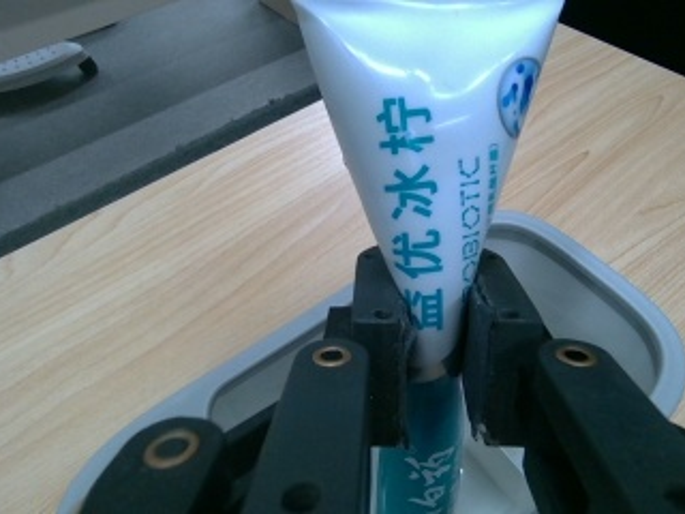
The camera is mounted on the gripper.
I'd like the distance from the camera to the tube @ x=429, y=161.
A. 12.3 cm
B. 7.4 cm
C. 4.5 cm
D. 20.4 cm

B

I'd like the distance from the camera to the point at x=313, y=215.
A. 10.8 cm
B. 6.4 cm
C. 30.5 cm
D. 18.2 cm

C

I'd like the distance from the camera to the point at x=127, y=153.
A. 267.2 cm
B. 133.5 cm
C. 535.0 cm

B

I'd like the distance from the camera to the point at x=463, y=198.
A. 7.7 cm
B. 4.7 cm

A

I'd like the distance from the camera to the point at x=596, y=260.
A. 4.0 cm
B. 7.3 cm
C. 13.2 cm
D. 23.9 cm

C

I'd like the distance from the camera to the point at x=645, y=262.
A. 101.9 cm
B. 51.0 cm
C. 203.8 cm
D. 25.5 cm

D

